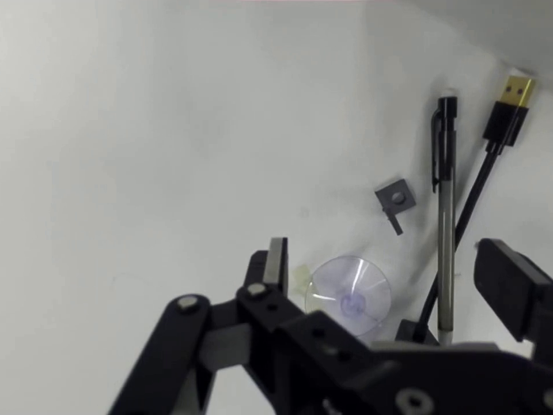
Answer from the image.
Question: Estimate depth: the pen at <446, 230>. No need to be exact.
Answer: approximately 199 mm

Question: What depth would a depth sensor at the camera report for the point at <166, 26>? No need to be exact.
Answer: approximately 183 mm

Question: Are the camera and the point at <396, 180> separated by more than 400 mm?
Answer: nope

Question: What depth does the camera see the point at <16, 390> at? No need to be exact.
Answer: approximately 253 mm

Question: What distance is there between the point at <372, 62> and the pen at <446, 230>? No need to be exact.
Answer: approximately 93 mm

